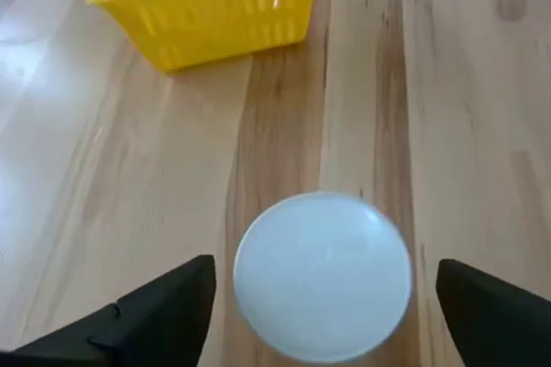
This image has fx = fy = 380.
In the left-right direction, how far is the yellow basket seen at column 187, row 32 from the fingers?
Roughly 6.7 cm left.

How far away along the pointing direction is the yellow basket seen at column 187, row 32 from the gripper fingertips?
Approximately 11.4 cm.

